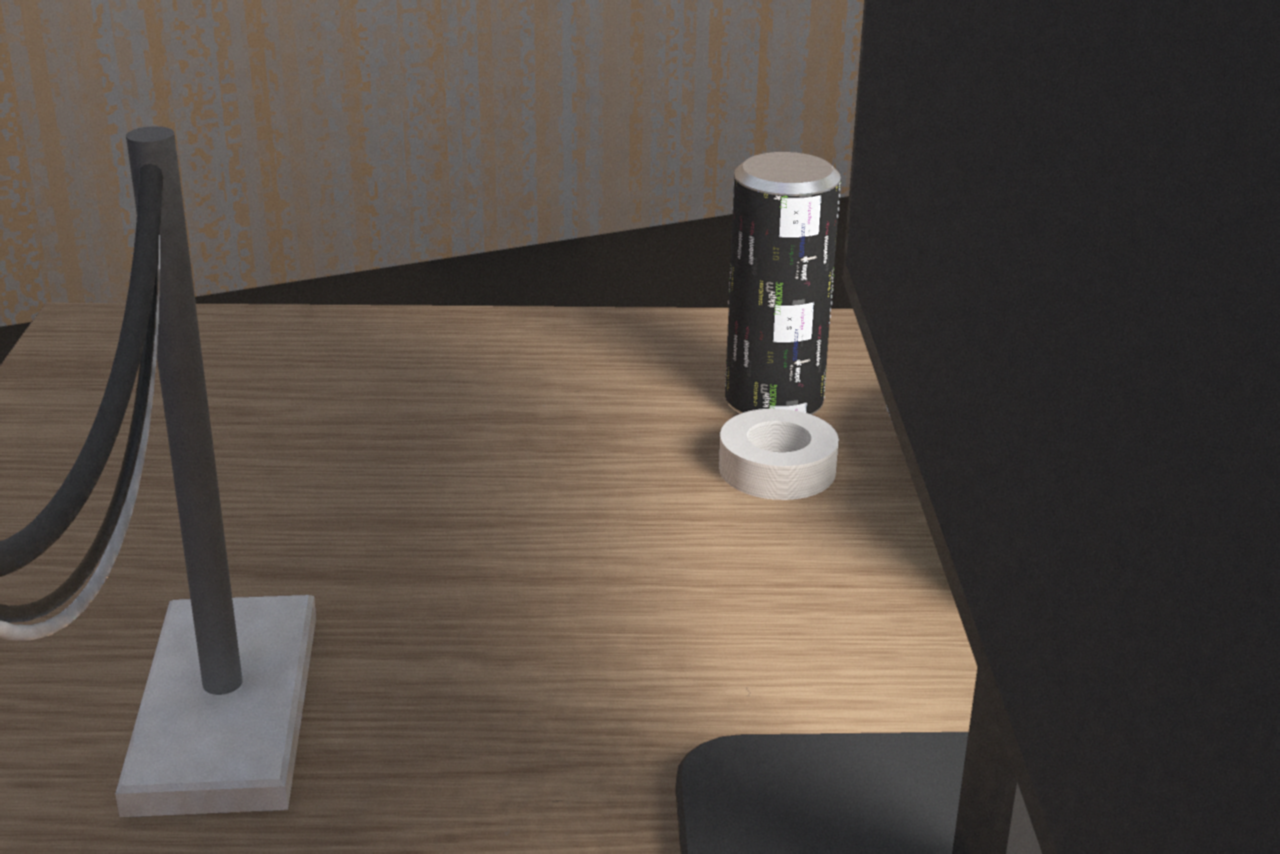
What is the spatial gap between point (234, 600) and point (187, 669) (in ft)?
0.160

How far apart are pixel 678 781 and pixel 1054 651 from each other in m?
0.241

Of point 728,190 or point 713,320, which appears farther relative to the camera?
point 728,190

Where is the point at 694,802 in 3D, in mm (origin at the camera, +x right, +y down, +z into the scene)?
(20, 137, 613)

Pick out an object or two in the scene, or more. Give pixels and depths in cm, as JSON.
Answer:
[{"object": "can", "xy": [781, 282], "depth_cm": 84.3}]

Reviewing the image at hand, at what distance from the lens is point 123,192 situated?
2.929 metres

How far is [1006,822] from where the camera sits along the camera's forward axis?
1.639 feet

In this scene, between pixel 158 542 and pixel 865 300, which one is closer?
pixel 865 300

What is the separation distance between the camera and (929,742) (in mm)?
644

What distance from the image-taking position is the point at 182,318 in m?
0.580

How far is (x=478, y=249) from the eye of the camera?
3259 millimetres

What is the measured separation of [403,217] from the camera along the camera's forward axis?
3165mm

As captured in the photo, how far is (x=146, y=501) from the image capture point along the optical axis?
810 millimetres

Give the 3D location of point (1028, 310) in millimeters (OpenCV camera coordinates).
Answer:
(100, -30, 435)

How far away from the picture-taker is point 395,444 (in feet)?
2.828

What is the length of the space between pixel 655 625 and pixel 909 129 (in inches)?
9.85

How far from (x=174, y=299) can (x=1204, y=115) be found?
37.3 centimetres

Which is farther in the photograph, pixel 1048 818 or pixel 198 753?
pixel 198 753
